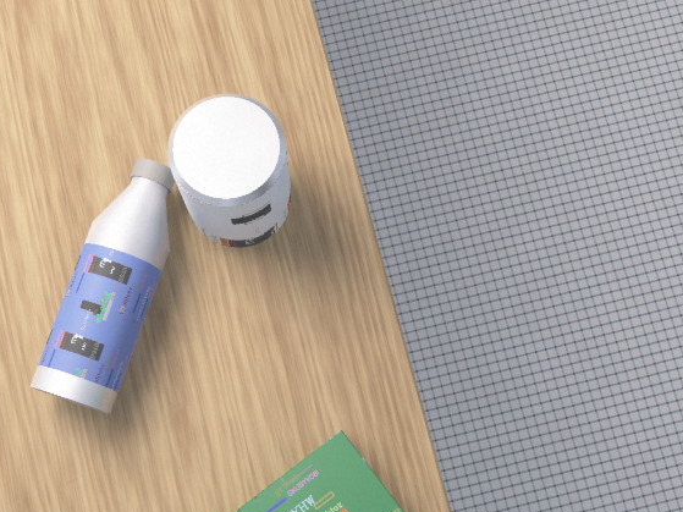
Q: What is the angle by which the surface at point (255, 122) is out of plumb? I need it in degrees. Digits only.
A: 90
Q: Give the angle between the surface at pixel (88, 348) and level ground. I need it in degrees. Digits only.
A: 13
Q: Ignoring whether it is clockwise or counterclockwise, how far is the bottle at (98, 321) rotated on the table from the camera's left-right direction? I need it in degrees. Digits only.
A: 72
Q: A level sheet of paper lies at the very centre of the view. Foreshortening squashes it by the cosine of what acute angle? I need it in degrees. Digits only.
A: 14
